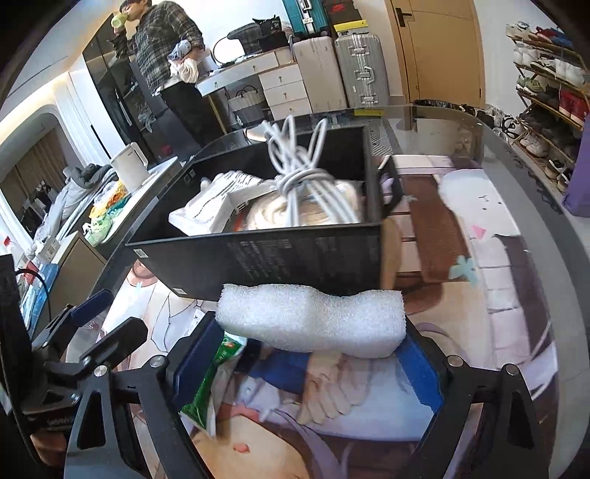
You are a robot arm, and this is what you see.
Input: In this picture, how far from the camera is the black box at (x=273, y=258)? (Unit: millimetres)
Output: Around 109 millimetres
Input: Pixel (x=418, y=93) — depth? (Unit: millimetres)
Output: Around 1598 millimetres
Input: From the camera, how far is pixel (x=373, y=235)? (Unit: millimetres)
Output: Around 88 millimetres
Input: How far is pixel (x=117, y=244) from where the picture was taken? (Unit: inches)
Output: Around 25.0 inches
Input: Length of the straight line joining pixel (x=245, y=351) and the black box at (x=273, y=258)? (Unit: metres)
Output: Around 0.072 metres
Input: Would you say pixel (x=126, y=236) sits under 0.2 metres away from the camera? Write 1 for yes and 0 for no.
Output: 0
